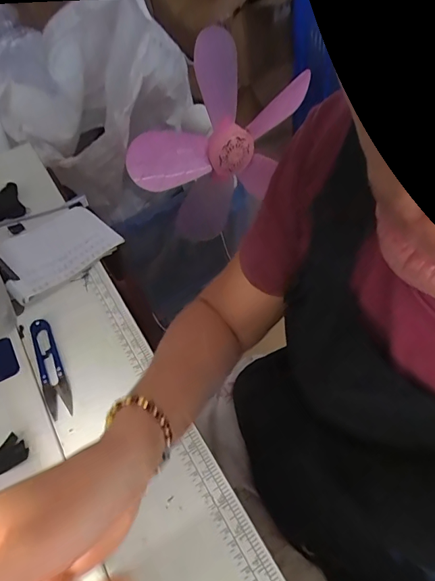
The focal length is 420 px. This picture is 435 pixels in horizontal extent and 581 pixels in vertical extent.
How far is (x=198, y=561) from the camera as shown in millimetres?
327

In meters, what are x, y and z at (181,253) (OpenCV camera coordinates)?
(-0.076, -0.079, 0.876)

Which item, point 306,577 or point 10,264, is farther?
point 10,264

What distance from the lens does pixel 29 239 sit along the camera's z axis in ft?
1.783

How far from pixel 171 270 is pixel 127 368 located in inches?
18.17

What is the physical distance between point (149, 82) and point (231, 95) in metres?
0.146

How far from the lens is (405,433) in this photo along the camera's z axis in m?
0.236

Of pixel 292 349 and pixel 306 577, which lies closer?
pixel 292 349

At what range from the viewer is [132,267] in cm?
83.4

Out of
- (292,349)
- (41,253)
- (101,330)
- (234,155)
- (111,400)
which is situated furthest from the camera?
(234,155)

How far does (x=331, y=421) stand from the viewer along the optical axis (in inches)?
12.00

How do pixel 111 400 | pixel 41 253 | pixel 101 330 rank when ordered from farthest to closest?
pixel 41 253, pixel 101 330, pixel 111 400

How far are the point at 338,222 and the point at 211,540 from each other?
0.267 meters

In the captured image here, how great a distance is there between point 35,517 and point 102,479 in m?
0.033

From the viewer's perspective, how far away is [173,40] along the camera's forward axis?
0.644 metres

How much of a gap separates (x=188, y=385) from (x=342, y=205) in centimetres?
17.7

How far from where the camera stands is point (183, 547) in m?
0.333

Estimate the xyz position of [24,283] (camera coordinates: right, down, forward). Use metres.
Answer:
(-0.226, -0.009, 0.488)

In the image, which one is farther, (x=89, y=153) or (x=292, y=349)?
(x=89, y=153)

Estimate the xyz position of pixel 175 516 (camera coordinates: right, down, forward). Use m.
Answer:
(-0.035, 0.189, 0.349)

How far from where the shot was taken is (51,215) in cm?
57.5

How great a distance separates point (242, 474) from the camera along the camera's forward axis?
52.3cm

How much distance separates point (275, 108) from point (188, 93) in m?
0.244
